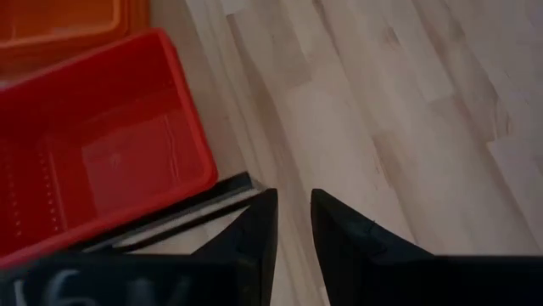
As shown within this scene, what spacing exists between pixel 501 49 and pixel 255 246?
1.635 ft

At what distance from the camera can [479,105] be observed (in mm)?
376

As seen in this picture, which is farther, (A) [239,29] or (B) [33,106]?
(A) [239,29]

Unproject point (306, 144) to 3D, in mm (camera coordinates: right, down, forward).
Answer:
(46, -15, 380)

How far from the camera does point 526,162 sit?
356mm

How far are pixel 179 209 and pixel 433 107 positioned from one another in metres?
0.36

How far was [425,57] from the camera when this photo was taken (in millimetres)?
396

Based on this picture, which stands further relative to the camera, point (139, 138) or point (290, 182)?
point (290, 182)

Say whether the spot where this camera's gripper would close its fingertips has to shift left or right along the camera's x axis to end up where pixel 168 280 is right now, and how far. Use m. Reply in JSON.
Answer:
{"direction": "left", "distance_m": 0.023}

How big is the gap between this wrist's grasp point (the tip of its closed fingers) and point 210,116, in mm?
155

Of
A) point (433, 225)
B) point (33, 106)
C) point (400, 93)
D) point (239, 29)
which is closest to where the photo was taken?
point (33, 106)

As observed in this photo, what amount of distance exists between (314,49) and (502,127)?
0.28 meters

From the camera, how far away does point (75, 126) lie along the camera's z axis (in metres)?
0.23

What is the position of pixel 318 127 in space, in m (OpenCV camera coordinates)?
(0.063, -0.039, 0.384)

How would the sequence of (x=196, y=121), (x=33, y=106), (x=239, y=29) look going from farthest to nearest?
(x=239, y=29), (x=33, y=106), (x=196, y=121)

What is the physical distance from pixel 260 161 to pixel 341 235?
0.31 metres

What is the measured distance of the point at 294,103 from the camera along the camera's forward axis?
0.39m

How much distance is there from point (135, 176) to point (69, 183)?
55mm

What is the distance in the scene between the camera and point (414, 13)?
1.349ft

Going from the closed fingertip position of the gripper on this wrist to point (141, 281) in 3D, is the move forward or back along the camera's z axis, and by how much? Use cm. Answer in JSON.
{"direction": "back", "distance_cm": 7.6}

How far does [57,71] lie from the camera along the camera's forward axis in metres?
0.18

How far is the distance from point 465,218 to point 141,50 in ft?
1.32

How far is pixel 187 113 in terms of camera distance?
164 mm

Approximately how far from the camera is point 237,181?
196mm

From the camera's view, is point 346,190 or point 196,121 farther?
point 346,190

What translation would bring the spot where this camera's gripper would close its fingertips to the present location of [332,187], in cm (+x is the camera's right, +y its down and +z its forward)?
(6.8, 2.3, 25.6)

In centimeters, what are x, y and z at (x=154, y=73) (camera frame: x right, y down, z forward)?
(-9.1, -6.3, 20.9)
